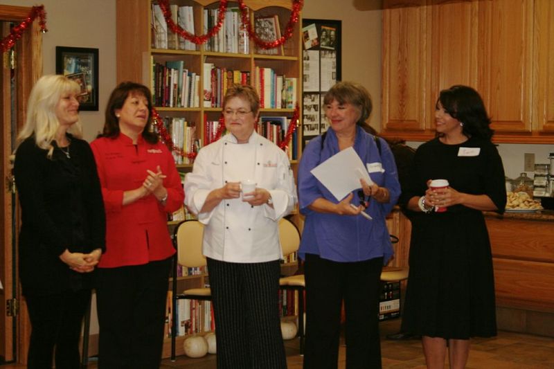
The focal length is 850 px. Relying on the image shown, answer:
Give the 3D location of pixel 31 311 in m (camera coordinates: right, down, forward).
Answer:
(-0.95, 0.49, 3.27)

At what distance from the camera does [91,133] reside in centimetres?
520

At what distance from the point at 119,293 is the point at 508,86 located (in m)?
3.55

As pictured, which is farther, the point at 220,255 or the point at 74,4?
the point at 74,4

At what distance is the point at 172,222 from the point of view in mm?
5328

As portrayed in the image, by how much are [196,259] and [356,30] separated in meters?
2.58

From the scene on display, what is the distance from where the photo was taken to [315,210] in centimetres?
377

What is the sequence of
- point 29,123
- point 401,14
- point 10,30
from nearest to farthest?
1. point 29,123
2. point 10,30
3. point 401,14

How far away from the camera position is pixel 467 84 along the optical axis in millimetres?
6270

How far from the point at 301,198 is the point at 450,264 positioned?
2.45ft

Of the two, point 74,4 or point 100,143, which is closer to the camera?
point 100,143

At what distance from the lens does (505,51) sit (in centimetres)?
609

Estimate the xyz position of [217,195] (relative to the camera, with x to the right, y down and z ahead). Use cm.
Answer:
(-26, 5, 366)

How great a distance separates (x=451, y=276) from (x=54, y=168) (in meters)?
1.83

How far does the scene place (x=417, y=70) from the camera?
660 centimetres

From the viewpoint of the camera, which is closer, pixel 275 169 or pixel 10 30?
pixel 275 169

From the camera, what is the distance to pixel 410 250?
399cm

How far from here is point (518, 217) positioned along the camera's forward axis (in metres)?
5.80

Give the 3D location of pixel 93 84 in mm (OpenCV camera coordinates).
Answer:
(-1114, -607, 5152)

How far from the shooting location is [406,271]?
18.7 feet

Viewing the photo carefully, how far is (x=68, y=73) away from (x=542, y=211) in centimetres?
331

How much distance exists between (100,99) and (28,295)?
2.16m

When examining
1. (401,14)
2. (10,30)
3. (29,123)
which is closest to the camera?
(29,123)
